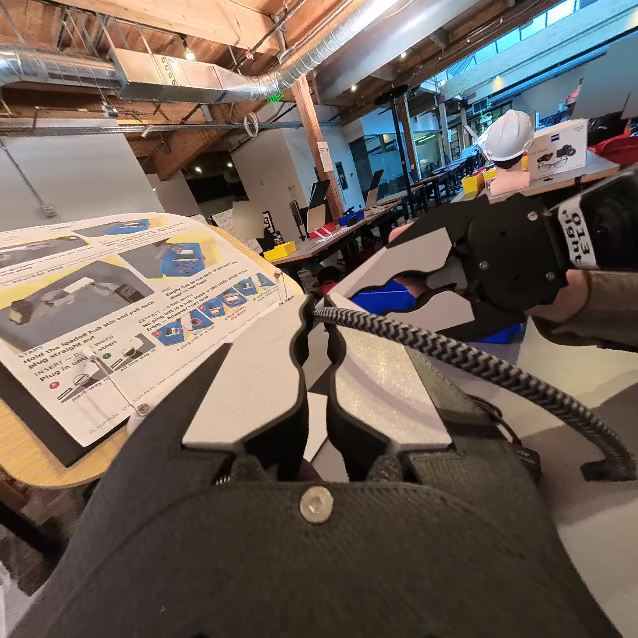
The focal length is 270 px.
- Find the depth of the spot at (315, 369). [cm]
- Around 51.9 centimeters.
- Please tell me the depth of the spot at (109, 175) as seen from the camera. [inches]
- Around 147.6 inches.
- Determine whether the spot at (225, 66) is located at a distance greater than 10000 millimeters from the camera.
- No.
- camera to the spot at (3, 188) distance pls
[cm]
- Around 298.5 centimeters.
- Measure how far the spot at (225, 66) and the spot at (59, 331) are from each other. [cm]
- Around 574.6 centimeters.
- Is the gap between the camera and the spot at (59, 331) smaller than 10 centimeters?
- No.
